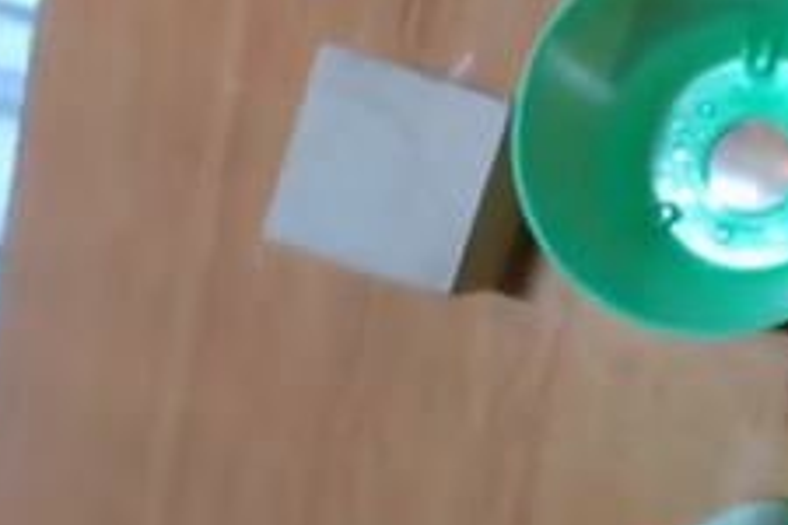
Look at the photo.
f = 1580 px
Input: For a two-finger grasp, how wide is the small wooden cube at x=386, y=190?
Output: Around 50 mm.
